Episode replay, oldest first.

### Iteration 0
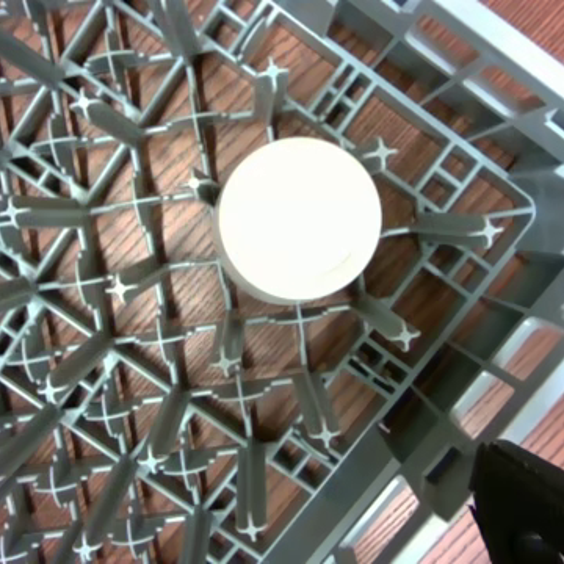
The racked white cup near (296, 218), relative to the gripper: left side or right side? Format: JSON {"value": "right"}
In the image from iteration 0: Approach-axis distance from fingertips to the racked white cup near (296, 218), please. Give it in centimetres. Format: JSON {"value_cm": 9.6}
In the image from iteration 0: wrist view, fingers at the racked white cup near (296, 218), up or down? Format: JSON {"value": "up"}

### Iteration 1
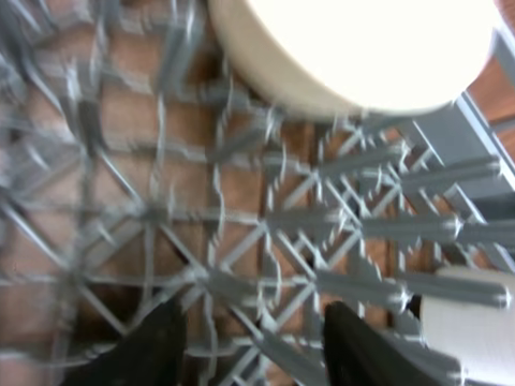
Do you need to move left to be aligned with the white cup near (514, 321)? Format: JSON {"value": false}
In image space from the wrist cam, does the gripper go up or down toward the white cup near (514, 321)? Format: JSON {"value": "down"}

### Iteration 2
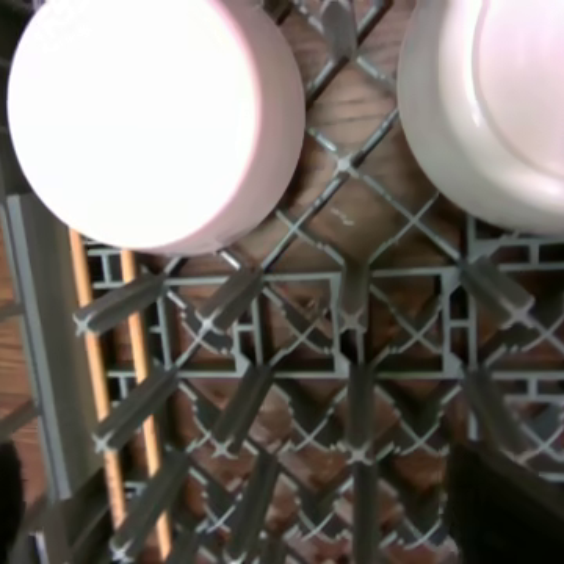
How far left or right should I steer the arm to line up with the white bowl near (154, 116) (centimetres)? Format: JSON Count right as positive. {"right_cm": -2.8}
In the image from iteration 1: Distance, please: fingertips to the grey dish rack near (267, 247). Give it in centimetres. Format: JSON {"value_cm": 13.9}
